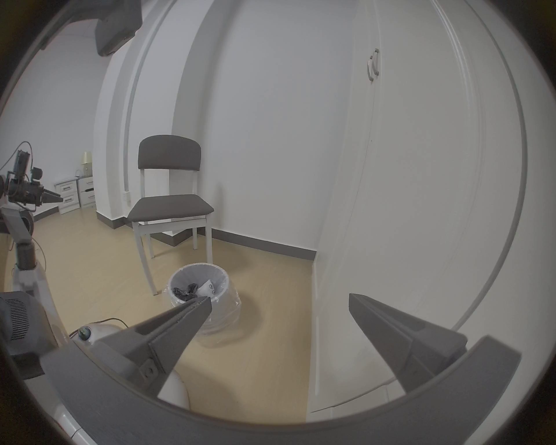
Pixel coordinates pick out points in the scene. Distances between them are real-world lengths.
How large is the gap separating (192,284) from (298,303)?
1.823ft

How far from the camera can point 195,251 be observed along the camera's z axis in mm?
1044

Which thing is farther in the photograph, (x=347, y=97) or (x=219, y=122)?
(x=219, y=122)

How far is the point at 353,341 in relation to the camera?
23.6cm

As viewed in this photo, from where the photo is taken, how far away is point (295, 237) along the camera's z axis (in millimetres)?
1147

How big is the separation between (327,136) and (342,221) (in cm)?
66.6

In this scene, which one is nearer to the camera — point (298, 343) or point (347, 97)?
point (298, 343)

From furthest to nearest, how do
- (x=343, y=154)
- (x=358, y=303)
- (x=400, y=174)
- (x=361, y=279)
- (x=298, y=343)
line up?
(x=343, y=154) > (x=298, y=343) > (x=361, y=279) > (x=400, y=174) > (x=358, y=303)

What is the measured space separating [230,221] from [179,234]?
43.5 cm

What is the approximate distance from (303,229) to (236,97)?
110.9 centimetres

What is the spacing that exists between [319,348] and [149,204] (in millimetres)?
943

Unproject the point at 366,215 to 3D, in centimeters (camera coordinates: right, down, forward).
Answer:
(21.8, -1.9, 33.7)

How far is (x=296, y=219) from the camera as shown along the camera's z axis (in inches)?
43.31

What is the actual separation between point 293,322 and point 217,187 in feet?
3.469

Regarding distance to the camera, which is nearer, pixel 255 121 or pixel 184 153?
pixel 184 153

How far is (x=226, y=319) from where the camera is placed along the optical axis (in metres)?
0.454

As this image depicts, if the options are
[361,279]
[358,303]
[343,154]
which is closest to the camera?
[358,303]

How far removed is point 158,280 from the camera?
69.8cm

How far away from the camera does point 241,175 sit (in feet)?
3.483

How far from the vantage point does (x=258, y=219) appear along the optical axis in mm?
1151

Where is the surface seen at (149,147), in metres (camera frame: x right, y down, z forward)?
(-0.732, -0.427, 0.629)

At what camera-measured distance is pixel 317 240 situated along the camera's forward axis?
3.692ft

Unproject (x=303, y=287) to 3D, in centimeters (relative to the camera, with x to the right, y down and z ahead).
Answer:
(15.8, 40.1, 88.6)
